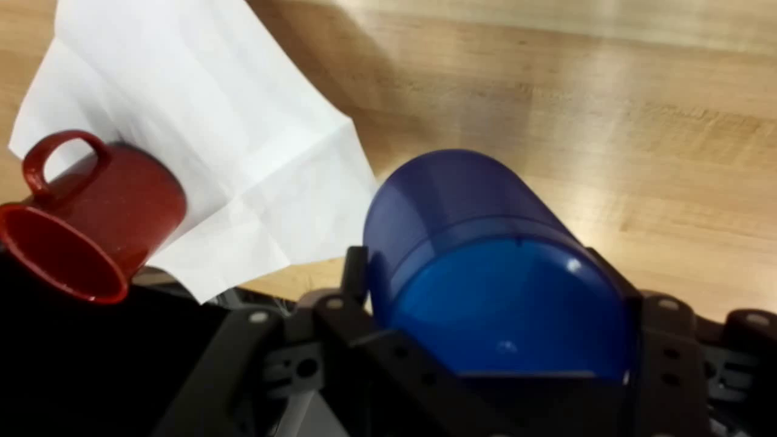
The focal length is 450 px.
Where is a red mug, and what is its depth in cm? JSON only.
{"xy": [127, 203], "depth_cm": 29.5}
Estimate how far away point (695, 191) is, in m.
0.226
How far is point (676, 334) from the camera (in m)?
0.102
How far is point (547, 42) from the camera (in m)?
0.197
